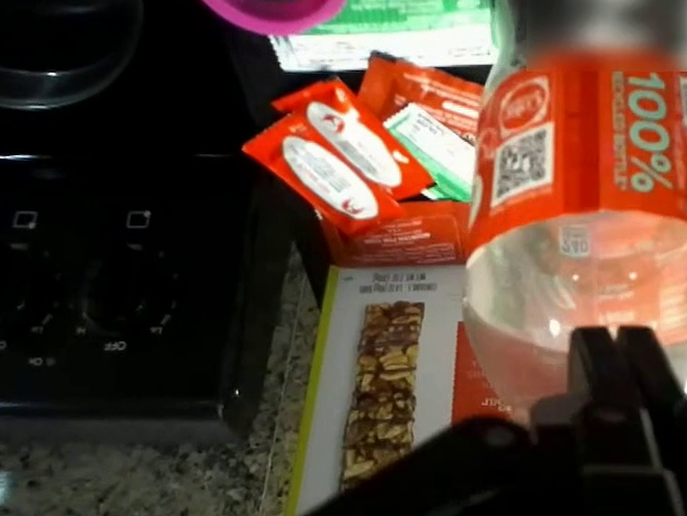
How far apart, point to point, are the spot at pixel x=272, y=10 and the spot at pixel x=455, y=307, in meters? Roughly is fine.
0.18

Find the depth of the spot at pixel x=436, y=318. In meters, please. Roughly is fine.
0.40

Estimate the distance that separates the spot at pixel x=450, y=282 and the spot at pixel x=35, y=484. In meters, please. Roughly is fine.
0.32

